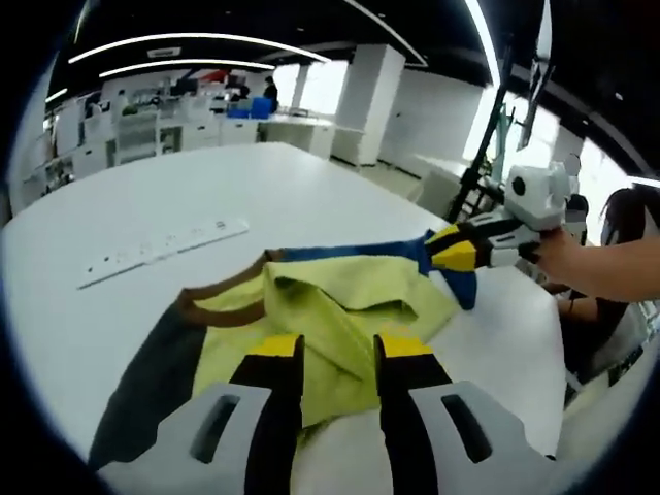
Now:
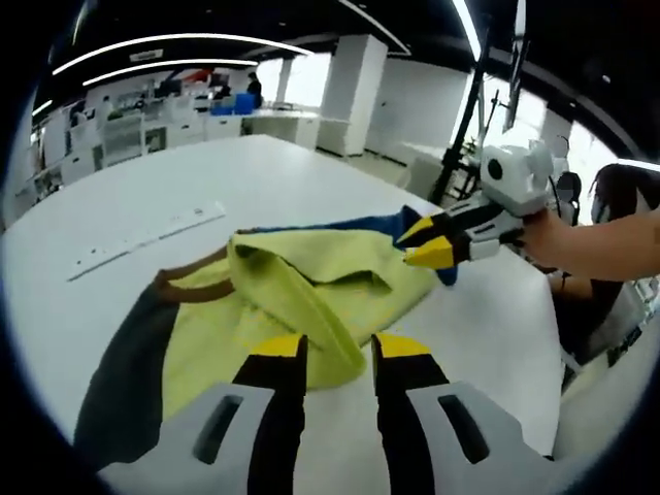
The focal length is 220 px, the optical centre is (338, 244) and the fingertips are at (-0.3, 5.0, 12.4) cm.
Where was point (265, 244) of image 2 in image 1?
[304, 276]
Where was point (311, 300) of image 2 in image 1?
[347, 330]
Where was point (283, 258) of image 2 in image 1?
[322, 289]
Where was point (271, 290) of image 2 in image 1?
[309, 321]
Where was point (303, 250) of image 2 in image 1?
[339, 279]
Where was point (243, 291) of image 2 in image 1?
[278, 320]
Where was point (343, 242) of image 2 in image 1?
[374, 268]
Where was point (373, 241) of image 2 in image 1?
[402, 269]
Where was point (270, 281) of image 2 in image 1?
[308, 311]
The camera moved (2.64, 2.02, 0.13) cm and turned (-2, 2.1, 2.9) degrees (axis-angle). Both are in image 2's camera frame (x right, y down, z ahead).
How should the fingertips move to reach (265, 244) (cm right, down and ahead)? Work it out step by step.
Match in image 1: (304, 276)
Lens distortion: too large to triangulate
Estimated depth: about 17.5 cm
Right of the camera: about -6.1 cm
Down from the camera: about 0.0 cm
From the fingertips = (right, down, depth) - fingertips = (-6.1, 0.0, 17.5) - (-0.3, 5.0, 12.4) = (-5.8, -5.0, 5.1) cm
Between the fingers? no
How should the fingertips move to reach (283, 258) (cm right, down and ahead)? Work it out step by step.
Match in image 1: (322, 289)
Lens distortion: small
Corrected for the turn = (322, 289) rotated by (2, -2.1, -2.9) degrees = (316, 282)
Disparity in x = 316 - 283 = 33 px
Pixels from centre = 316 - 338 = -22 px
Depth = (focal length * move right - pixels from centre * move ahead) / disparity = (220 * 2.64 - (-22) * 0.13) / 33 = (580.8 - (-2.86)) / 33 = 583.66 / 33 = 17.7 cm
Right of the camera: about -4.6 cm
Down from the camera: about 1.1 cm
From the fingertips = (right, down, depth) - fingertips = (-4.6, 1.1, 17.7) - (-0.3, 5.0, 12.4) = (-4.3, -3.9, 5.3) cm
Between the fingers? no
